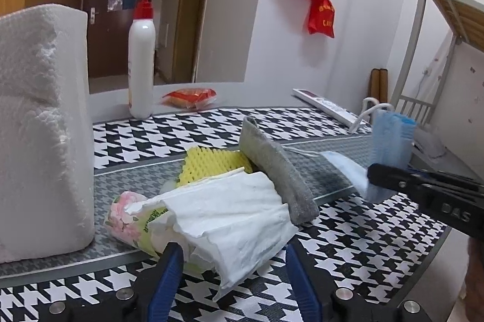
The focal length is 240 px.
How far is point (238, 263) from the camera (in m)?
0.118
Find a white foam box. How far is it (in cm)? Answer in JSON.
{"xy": [28, 169], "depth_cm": 9.5}
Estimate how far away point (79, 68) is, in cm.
15.4
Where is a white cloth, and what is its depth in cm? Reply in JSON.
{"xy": [230, 222], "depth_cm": 12.9}
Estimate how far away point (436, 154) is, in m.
1.169
